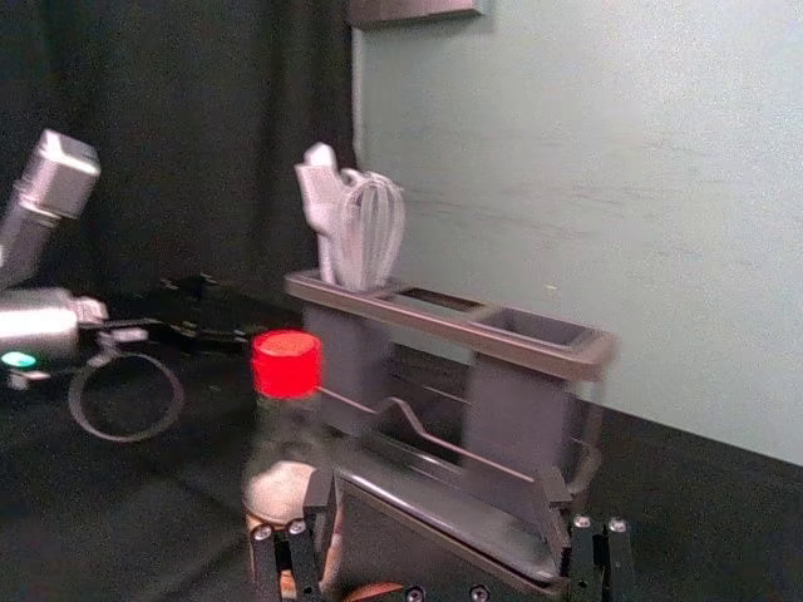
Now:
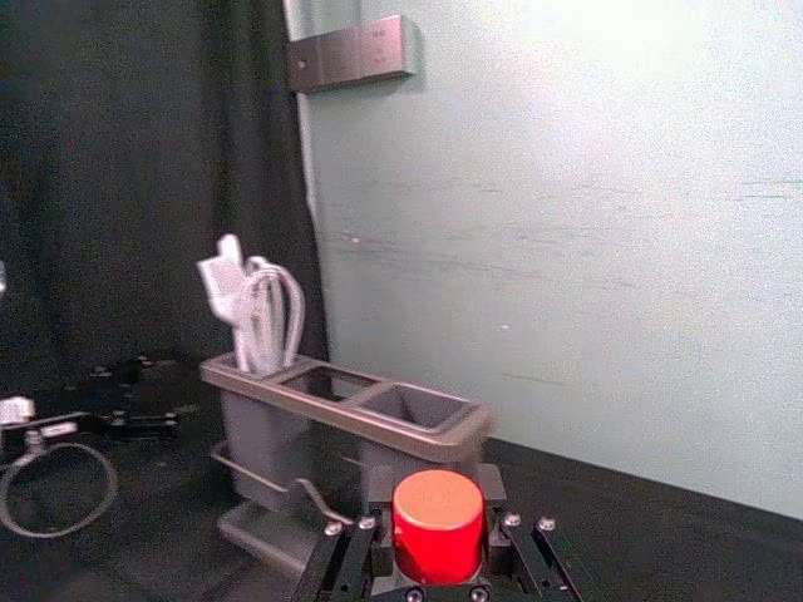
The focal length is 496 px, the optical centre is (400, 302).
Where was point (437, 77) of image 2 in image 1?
[508, 19]
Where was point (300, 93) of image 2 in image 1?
[356, 28]
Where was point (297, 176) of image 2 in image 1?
[347, 117]
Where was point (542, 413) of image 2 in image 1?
hidden
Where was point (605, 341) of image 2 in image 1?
[656, 308]
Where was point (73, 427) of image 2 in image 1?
[143, 334]
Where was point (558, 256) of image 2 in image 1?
[617, 217]
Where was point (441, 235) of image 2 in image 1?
[493, 188]
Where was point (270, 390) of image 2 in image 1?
[368, 303]
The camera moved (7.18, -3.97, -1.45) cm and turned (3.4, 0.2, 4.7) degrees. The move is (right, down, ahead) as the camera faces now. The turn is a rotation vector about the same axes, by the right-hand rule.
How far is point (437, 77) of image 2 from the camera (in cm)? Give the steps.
In image 1: (508, 19)
Lens distortion: small
Corrected for the turn = (508, 19) rotated by (-3.4, -0.2, -4.7) degrees = (481, 49)
Disparity in x = 481 − 437 = 44 px
Pixels from centre = 481 − 400 = 81 px
Depth = (focal length × move right − pixels from centre × move ahead) ÷ disparity = (496 × 7.18 − 81 × (-1.45)) ÷ 44 = (3561.28 − (-117.45)) ÷ 44 = 3678.73 ÷ 44 = 83.6 cm
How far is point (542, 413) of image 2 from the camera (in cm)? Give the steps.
In image 1: hidden, so can't triangulate
Depth by eye ≈ 86.9 cm
